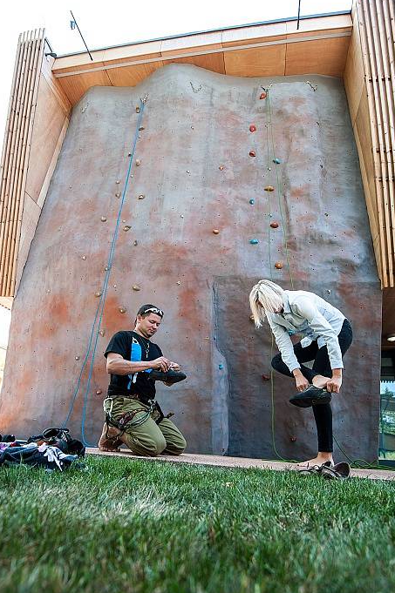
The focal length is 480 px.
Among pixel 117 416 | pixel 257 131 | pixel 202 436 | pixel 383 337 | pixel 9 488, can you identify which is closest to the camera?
pixel 9 488

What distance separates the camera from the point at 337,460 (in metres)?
5.05

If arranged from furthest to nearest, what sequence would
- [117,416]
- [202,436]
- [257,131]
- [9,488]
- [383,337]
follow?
[383,337] > [257,131] > [202,436] > [117,416] > [9,488]

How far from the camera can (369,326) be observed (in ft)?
17.8

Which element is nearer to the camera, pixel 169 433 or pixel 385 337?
pixel 169 433

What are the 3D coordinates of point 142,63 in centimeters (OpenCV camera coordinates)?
(-79, -338, 701)

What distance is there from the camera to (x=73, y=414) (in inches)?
212

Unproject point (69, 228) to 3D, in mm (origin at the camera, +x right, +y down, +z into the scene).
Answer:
(-1680, -892, 6374)

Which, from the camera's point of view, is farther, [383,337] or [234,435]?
[383,337]

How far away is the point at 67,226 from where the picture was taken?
6.41 m

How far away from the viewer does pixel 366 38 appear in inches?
228

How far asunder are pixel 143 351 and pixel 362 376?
2656 millimetres

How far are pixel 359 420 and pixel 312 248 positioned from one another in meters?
2.03

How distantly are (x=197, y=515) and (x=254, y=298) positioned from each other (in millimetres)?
2752

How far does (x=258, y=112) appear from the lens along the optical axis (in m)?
6.70

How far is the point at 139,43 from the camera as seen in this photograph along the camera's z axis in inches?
274

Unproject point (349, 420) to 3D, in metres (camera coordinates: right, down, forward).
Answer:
(1.65, 1.34, 5.23)

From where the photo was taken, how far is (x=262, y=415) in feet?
17.3

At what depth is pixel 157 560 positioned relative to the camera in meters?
0.77

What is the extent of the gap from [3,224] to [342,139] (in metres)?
4.74

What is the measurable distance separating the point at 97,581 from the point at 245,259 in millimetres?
5223

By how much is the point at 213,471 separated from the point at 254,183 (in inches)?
175
